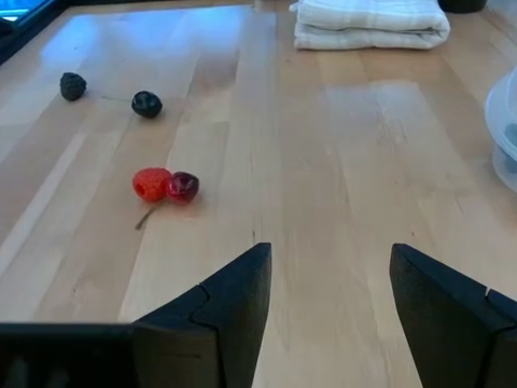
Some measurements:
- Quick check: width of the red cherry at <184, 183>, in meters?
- Around 0.020 m across.
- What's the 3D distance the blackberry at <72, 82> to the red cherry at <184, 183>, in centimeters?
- My estimate is 20.9 cm.
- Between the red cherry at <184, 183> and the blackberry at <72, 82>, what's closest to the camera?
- The red cherry is nearer the lens.
